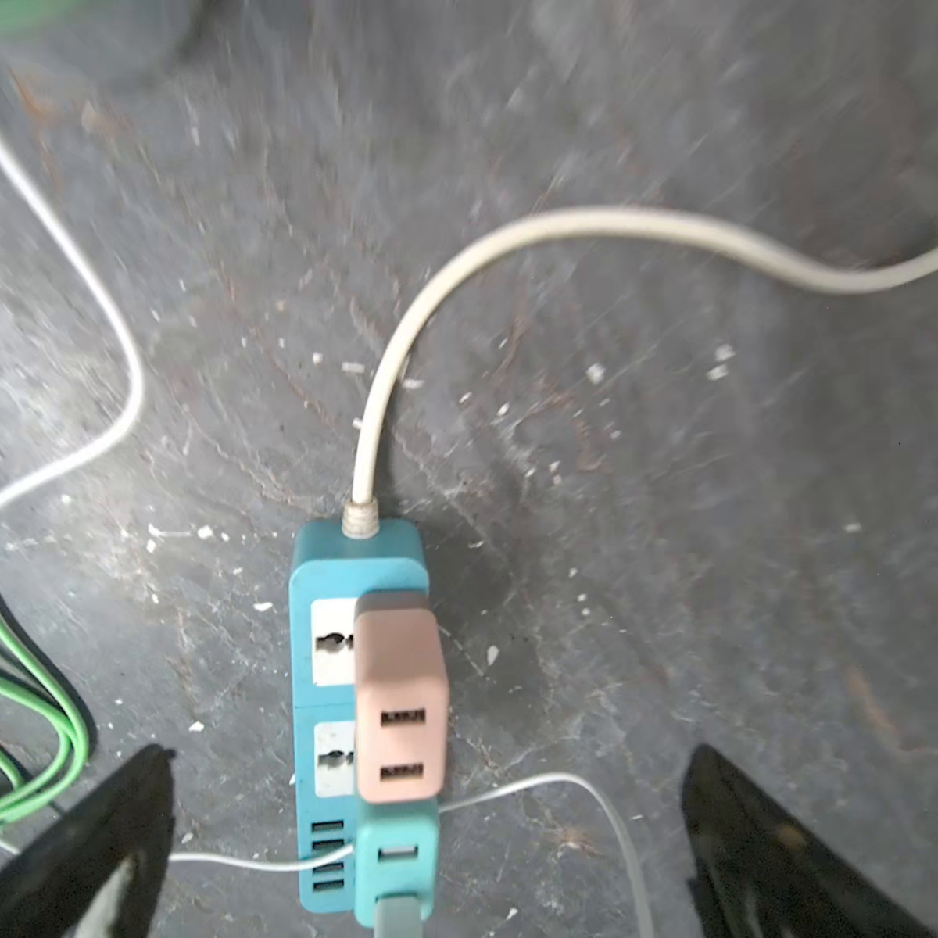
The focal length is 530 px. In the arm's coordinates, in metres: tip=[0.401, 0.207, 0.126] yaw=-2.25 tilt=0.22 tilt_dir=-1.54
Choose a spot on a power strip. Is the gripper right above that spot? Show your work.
Power strip: pixel (356, 552)
Going straight down, the gripper lands at: (390, 506)
Gap right in the picture ~ -0.014 m
Gap up in the picture ~ -0.005 m
Picture right, in the arm's axes = (cos(yaw), sin(yaw)) = (cos(-2.25), sin(-2.25)) = (-0.628, -0.778)
Picture up, in the arm's axes = (-sin(yaw), cos(yaw)) = (0.778, -0.628)
Move = gap right * picture right + gap up * picture up = -0.014 * (-0.628, -0.778) + (-0.005) * (0.778, -0.628) = (0.005, 0.014) m
Goal = tip + move = (0.401, 0.207) + (0.005, 0.014) = (0.406, 0.221) m
Distance to move = sqrt(0.005**2 + 0.014**2) = 0.015 m
Lined up (within 0.02 m)? 0.015 < 0.02, so yes
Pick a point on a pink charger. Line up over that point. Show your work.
Pink charger: pixel (399, 699)
Going straight down, the gripper lands at: (390, 506)
Gap right in the picture ~ -0.004 m
Gap up in the picture ~ -0.022 m
Picture right, in the arm's axes = (cos(yaw), sin(yaw)) = (cos(-2.25), sin(-2.25)) = (-0.628, -0.778)
Picture up, in the arm's axes = (-sin(yaw), cos(yaw)) = (0.778, -0.628)
Move = gap right * picture right + gap up * picture up = -0.004 * (-0.628, -0.778) + (-0.022) * (0.778, -0.628) = (-0.015, 0.017) m
Goal = tip + move = (0.401, 0.207) + (-0.015, 0.017) = (0.386, 0.224) m
Distance to move = sqrt((-0.015)**2 + 0.017**2) = 0.023 m
Lined up already (within 0.02 m)? 0.023 >= 0.02, so no
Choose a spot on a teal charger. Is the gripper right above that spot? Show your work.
Teal charger: pixel (395, 862)
Going straight down, the gripper lands at: (390, 506)
Gap right in the picture ~ -0.006 m
Gap up in the picture ~ -0.078 m
Picture right, in the arm's axes = (cos(yaw), sin(yaw)) = (cos(-2.25), sin(-2.25)) = (-0.628, -0.778)
Picture up, in the arm's axes = (-sin(yaw), cos(yaw)) = (0.778, -0.628)
Move = gap right * picture right + gap up * picture up = -0.006 * (-0.628, -0.778) + (-0.078) * (0.778, -0.628) = (-0.057, 0.054) m
Goal = tip + move = (0.401, 0.207) + (-0.057, 0.054) = (0.344, 0.261) m
Distance to move = sqrt((-0.057)**2 + 0.054**2) = 0.079 m
Lined up (within 0.02 m)? 0.079 >= 0.02, so no
